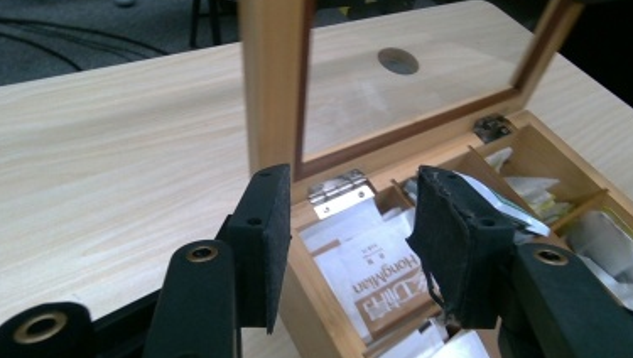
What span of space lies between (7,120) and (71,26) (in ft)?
4.26

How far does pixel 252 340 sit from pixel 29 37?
148.6 centimetres

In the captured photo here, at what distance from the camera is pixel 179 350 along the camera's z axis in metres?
0.05

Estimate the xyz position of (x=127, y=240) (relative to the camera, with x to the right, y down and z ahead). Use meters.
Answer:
(-0.126, 0.041, 0.247)

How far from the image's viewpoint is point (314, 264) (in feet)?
0.59

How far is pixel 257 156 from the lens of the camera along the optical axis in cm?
17.4

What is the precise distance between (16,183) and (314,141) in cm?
22.3

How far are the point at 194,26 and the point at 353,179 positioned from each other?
43.82 inches

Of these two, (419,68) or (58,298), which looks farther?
(419,68)

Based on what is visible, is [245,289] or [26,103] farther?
[26,103]

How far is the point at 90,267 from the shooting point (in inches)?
9.19

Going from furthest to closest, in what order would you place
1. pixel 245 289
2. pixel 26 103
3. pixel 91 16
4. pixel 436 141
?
pixel 91 16 > pixel 26 103 > pixel 436 141 > pixel 245 289

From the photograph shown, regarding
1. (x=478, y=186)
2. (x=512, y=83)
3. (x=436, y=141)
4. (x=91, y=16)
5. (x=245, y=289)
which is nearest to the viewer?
(x=245, y=289)

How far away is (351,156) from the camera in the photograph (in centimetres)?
20.7

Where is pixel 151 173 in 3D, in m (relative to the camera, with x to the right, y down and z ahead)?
(-0.126, -0.004, 0.281)

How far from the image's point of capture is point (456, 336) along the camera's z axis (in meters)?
0.20

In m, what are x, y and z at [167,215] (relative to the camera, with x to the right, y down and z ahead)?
(-0.106, 0.026, 0.263)

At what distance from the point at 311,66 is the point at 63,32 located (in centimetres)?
131.0

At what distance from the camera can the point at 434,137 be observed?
23.4 cm

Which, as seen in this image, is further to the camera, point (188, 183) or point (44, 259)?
point (188, 183)

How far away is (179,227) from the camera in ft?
0.85

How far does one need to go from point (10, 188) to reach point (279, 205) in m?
0.26

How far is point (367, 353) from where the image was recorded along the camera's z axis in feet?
0.52
